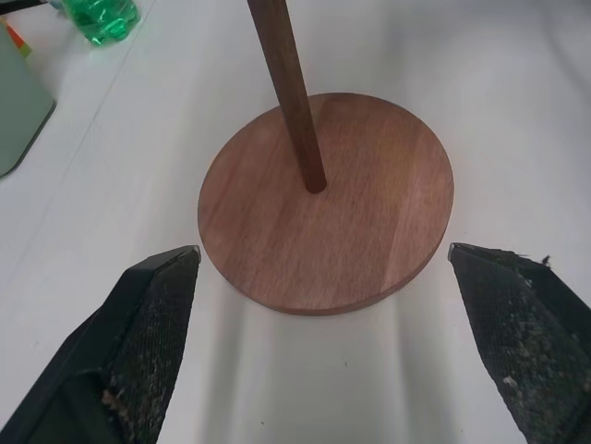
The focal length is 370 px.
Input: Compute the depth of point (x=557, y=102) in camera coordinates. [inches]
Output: Point (x=557, y=102) sits about 8.2 inches away.
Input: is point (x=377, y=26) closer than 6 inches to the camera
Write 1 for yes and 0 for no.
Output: 0
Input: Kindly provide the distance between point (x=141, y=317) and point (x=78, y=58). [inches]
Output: It comes to 15.8 inches.
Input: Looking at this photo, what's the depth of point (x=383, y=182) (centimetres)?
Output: The depth is 19.8 centimetres.
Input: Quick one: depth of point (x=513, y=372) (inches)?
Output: Point (x=513, y=372) sits about 3.0 inches away.
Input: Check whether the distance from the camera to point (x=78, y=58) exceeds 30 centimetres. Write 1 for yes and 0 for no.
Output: 1
